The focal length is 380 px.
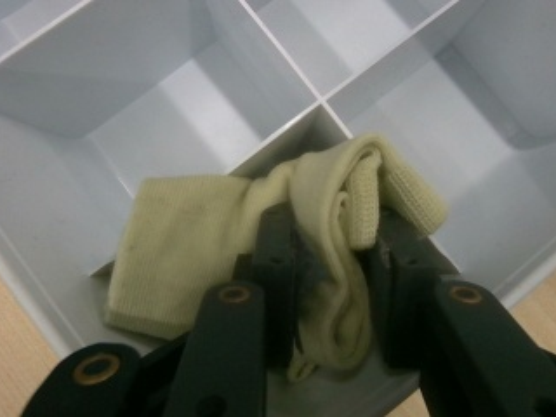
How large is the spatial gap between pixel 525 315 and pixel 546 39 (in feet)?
0.346

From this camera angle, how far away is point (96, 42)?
121 millimetres

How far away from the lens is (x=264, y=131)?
0.518 ft

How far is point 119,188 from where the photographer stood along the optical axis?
0.503 feet

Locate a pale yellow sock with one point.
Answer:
(211, 252)

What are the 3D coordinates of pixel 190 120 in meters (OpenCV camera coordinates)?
(-0.036, -0.037, 0.159)

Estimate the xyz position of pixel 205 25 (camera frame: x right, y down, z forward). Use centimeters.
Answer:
(-2.8, -7.1, 14.6)

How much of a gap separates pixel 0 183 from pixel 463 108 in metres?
0.162

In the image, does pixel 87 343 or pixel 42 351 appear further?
pixel 42 351

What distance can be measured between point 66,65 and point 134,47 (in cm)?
2.3

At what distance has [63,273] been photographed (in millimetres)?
89

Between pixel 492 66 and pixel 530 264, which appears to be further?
pixel 492 66

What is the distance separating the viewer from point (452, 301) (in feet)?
0.200

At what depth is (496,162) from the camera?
0.154m

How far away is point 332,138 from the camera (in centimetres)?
10.3

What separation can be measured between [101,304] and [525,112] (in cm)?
16.3

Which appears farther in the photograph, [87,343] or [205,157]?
[205,157]

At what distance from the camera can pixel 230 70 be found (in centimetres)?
15.9
